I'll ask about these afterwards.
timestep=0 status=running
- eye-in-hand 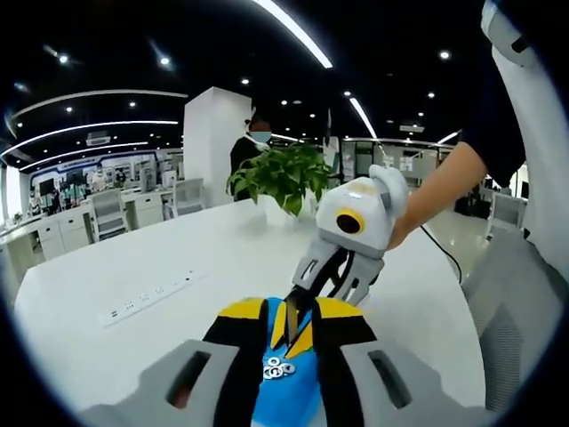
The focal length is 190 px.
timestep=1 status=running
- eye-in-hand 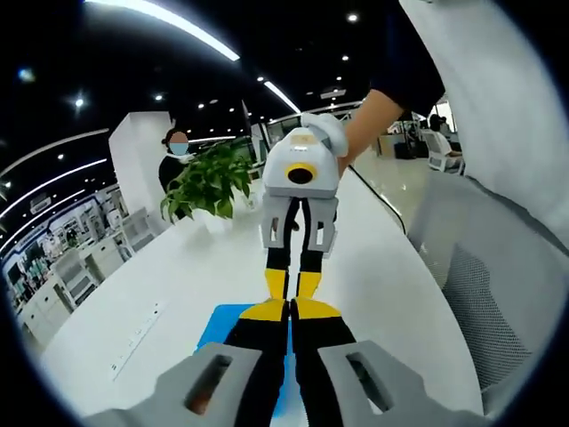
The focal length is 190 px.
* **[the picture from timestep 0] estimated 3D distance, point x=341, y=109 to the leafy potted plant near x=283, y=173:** 484.7 cm.
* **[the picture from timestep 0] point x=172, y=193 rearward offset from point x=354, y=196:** 202.2 cm.
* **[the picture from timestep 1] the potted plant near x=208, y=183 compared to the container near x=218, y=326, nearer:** The container.
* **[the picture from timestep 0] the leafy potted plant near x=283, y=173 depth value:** 62.5 cm.
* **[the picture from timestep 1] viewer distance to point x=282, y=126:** 539.7 cm.
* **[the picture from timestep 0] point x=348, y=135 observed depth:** 524.5 cm.
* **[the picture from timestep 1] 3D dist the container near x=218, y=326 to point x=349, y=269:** 25.9 cm.
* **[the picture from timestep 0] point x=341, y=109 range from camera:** 438.7 cm.
